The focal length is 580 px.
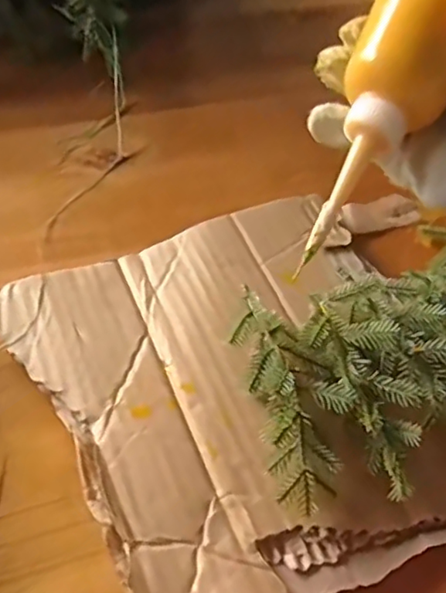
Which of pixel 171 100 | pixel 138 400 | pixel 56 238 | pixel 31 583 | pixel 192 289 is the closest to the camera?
pixel 31 583

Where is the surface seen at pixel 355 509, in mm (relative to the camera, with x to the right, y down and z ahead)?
(65, 104, 281)

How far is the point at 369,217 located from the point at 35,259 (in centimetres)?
23.2

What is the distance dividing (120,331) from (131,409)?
0.172 feet

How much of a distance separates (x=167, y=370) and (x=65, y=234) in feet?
0.44

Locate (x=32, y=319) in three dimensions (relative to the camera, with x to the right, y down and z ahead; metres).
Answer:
(-0.110, 0.013, 0.341)

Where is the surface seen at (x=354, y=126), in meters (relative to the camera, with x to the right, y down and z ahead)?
(0.065, -0.085, 0.283)

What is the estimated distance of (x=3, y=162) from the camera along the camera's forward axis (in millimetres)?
448

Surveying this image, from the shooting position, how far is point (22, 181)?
0.43 meters

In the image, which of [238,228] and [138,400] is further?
[238,228]

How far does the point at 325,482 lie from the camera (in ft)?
0.92

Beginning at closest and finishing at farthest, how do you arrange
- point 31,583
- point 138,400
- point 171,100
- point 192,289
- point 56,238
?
point 31,583
point 138,400
point 192,289
point 56,238
point 171,100

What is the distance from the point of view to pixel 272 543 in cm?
27.0

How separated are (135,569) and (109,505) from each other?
0.03m

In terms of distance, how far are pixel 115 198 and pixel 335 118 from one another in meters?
0.18

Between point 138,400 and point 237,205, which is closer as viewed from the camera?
point 138,400

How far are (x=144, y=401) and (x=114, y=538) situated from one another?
0.07m

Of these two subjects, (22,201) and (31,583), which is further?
(22,201)

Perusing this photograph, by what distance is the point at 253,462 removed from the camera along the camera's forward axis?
29.0cm

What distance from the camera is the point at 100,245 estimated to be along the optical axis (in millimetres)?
393

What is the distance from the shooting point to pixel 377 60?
0.28 meters

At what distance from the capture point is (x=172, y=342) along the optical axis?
334 mm

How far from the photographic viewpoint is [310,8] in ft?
2.11
